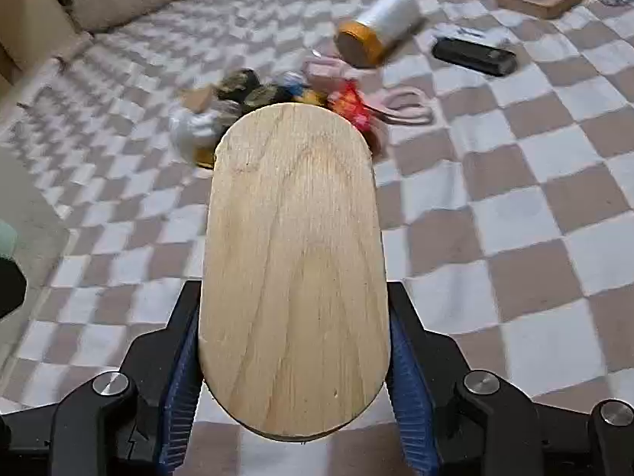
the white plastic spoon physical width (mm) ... white plastic spoon not found
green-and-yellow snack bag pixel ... not in this picture
